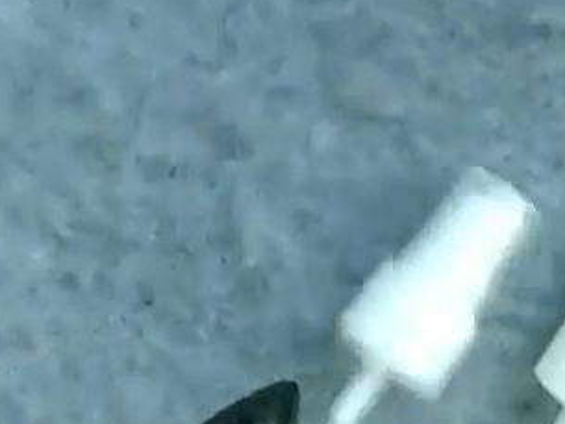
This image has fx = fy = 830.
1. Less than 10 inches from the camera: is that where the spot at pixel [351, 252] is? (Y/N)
Y
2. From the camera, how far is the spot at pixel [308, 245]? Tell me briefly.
Close to 6.9 inches.
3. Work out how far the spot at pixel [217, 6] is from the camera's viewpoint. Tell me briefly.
Roughly 6.8 inches.
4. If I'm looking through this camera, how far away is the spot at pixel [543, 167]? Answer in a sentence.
It's about 6.5 inches away.
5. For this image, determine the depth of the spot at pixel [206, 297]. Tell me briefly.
Estimated at 7.1 inches.
